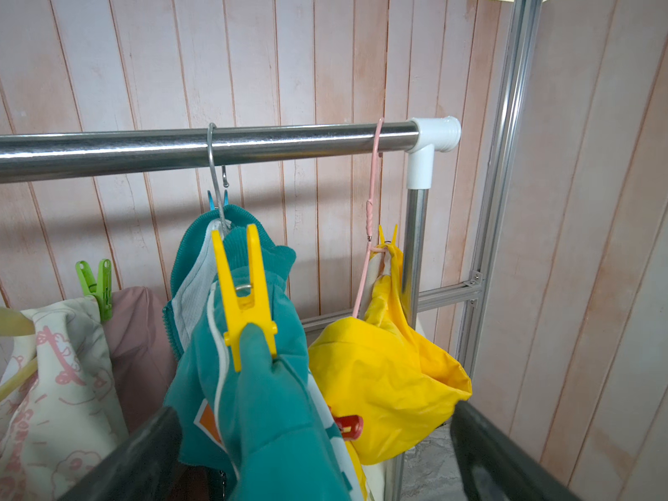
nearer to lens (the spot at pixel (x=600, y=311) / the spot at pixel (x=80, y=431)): The spot at pixel (x=80, y=431).
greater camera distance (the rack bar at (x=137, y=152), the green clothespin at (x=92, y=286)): The green clothespin.
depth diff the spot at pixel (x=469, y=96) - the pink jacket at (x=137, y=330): 0.34 m.
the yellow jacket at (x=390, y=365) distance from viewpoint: 0.24 m.
